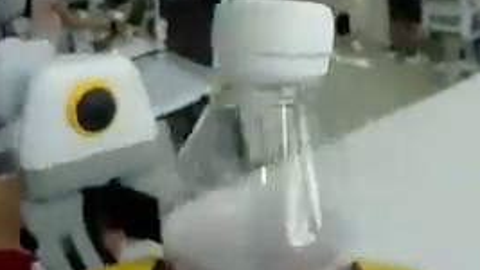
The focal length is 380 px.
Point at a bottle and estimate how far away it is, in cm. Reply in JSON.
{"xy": [252, 220], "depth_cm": 8.8}
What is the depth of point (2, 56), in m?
0.16
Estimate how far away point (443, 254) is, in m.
0.39
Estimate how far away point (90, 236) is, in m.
0.17
